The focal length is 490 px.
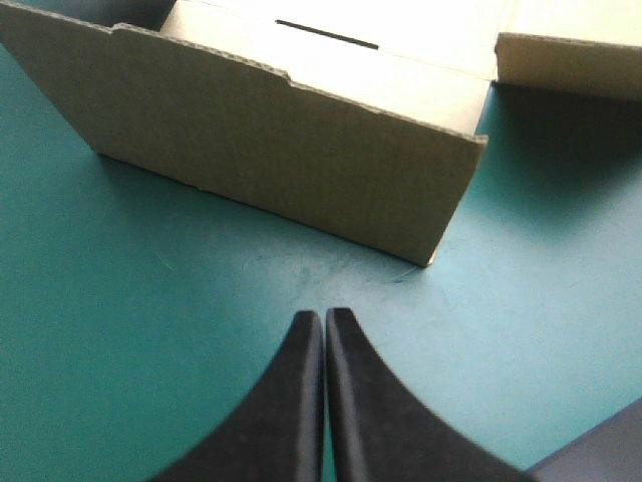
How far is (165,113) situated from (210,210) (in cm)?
6.4

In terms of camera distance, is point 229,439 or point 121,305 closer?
point 229,439

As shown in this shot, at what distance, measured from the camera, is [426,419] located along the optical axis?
0.072 m

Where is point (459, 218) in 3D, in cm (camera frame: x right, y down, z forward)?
(6.6, 0.1, 23.0)

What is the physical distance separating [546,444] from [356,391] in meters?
0.156

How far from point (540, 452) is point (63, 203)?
0.241 metres

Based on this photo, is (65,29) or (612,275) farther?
(612,275)

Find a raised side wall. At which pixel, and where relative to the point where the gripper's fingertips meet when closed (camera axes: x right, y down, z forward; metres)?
(272, 151), offset (-0.018, -0.056, 0.063)

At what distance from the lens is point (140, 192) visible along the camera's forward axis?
0.247 meters

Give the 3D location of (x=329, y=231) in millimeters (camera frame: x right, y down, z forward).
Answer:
(6, 7, 231)

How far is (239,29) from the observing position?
0.899 ft

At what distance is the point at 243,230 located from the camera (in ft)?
0.777

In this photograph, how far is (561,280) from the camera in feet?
0.714

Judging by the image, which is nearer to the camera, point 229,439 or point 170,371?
point 229,439

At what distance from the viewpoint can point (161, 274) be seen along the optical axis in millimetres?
232

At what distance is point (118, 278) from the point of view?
0.234 m

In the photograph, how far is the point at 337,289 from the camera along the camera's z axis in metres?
0.224

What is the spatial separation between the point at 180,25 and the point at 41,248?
0.457 feet
